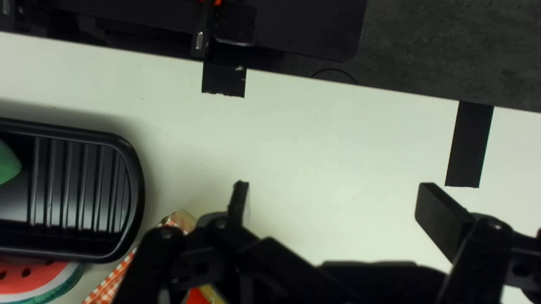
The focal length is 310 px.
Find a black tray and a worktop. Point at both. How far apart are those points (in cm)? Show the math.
Black tray: pixel (86, 185), depth ≈ 36.0 cm
Worktop: pixel (321, 139), depth ≈ 38.4 cm
Offset across the image ≈ 28.2 cm
Depth offset = 38.4 - 36.0 = 2.4 cm
Total distance = sqrt(offset across the image^2 + depth offset^2) = sqrt(28.2^2 + 2.4^2) = 28.3 cm
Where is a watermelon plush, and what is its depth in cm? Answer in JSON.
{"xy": [34, 276], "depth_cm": 33.6}
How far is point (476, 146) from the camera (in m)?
0.411
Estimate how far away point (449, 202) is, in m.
0.133
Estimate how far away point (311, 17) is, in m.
0.409
